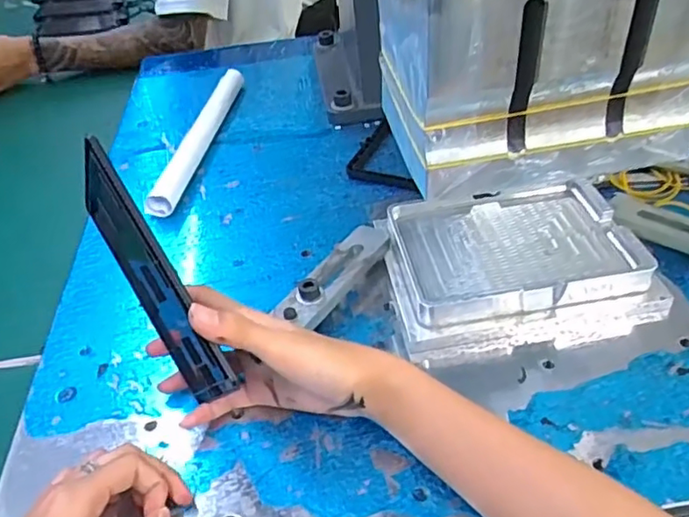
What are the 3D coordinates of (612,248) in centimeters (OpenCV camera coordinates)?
(20.5, -0.8, 46.0)

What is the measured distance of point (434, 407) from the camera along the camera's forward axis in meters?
0.336

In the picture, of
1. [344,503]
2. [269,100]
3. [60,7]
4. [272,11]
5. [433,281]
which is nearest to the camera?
[344,503]

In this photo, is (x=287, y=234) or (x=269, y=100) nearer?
(x=287, y=234)

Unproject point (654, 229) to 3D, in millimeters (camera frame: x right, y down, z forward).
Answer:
(253, -24, 489)

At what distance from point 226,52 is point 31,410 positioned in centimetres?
65.9

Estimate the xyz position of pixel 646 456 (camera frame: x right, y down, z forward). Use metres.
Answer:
(0.181, 0.119, 0.360)

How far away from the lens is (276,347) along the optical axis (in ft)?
1.092

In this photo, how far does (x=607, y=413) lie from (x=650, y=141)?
17.3cm

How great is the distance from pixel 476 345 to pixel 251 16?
2.902ft

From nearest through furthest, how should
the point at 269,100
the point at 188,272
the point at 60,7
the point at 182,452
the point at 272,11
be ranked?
1. the point at 182,452
2. the point at 188,272
3. the point at 269,100
4. the point at 272,11
5. the point at 60,7

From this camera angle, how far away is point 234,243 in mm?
556

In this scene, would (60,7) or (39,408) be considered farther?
(60,7)

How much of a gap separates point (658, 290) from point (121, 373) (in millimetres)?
406

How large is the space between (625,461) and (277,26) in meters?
0.958

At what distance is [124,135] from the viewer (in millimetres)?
743

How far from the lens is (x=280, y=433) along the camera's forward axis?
397 millimetres

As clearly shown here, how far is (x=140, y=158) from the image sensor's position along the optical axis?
0.686m

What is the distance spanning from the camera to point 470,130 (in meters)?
0.341

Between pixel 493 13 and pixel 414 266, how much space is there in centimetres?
22.0

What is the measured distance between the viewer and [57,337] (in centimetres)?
48.0

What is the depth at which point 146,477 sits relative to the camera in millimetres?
347

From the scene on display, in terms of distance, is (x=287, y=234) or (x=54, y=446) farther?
(x=287, y=234)
